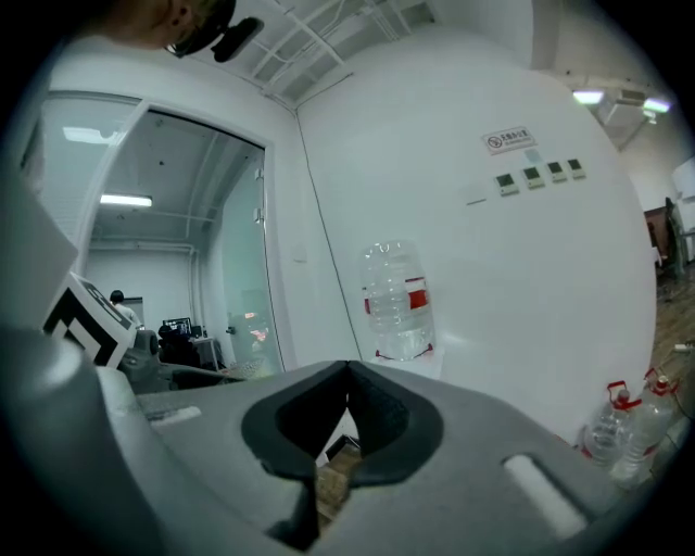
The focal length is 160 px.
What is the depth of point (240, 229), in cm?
115.4
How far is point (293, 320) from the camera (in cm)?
94.0
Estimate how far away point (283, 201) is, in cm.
104.7
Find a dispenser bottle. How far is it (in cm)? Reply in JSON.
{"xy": [399, 299], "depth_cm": 53.7}
